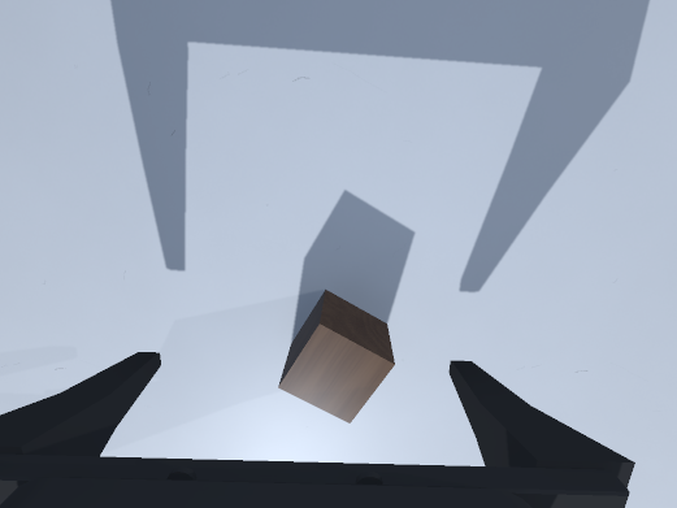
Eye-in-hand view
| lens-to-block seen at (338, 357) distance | 11.7 centimeters |
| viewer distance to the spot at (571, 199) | 12.7 centimeters |
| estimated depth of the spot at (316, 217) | 13.2 centimeters |
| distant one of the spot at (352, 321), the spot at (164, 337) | The spot at (164, 337) |
